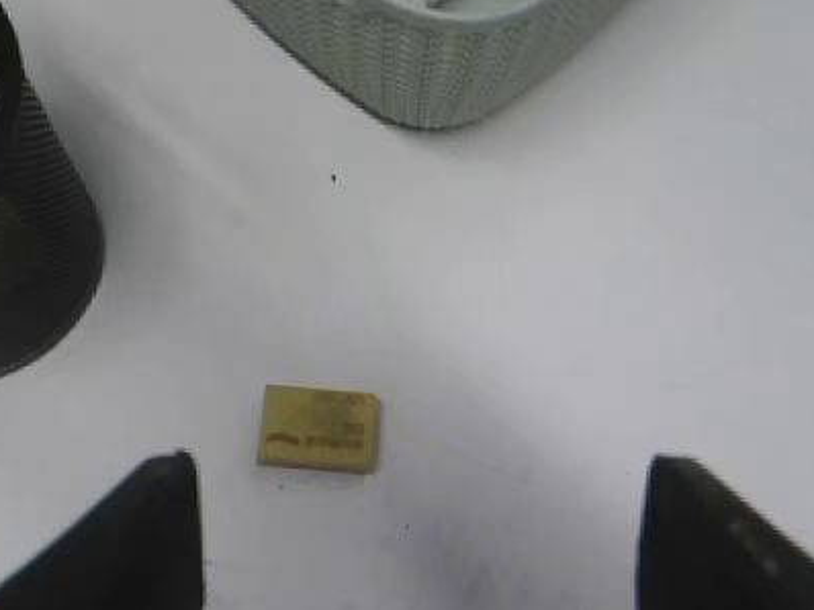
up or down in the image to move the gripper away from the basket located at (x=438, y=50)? down
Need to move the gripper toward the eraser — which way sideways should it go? left
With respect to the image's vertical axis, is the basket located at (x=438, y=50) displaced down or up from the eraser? up
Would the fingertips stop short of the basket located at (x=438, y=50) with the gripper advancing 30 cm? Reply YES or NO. NO
